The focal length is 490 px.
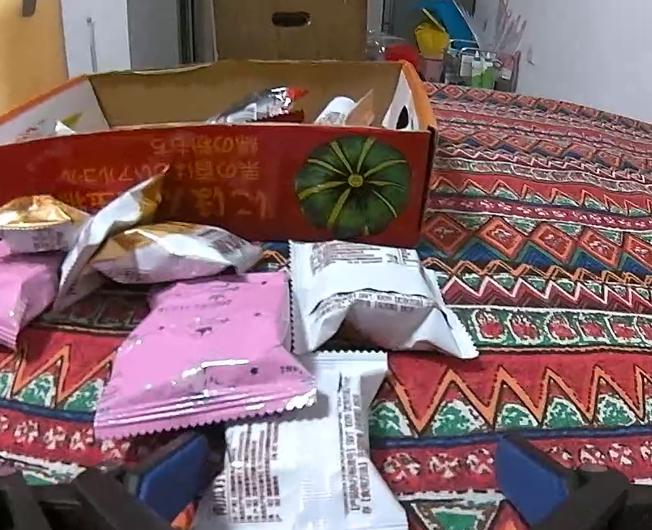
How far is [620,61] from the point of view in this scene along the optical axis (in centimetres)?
100.6

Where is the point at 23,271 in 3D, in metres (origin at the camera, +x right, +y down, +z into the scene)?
(-0.151, -0.001, 0.210)

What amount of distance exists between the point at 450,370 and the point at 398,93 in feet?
0.95

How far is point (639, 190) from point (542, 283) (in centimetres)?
23.0

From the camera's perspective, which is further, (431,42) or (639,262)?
(431,42)

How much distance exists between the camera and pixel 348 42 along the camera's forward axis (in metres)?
1.15

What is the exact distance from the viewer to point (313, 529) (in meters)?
0.12

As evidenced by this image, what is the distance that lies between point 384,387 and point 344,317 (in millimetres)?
31

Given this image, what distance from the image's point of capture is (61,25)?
0.58 metres

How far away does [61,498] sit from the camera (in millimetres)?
76

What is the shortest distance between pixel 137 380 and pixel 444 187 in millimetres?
263

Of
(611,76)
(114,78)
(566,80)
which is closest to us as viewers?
(114,78)

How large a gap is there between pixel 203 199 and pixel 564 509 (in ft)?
0.77

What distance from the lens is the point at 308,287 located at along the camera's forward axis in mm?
196

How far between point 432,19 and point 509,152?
242.5cm

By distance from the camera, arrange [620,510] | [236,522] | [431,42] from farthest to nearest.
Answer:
[431,42] → [236,522] → [620,510]

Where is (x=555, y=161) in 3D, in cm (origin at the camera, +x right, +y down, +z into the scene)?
(21.6, -10.4, 42.2)

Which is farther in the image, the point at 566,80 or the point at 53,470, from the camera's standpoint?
the point at 566,80

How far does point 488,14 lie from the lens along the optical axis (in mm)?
2282

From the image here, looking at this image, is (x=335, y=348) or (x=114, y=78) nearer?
(x=335, y=348)

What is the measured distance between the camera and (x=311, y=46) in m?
1.14

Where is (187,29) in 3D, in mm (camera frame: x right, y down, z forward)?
(-1077, -1843, 3352)

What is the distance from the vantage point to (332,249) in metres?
0.21
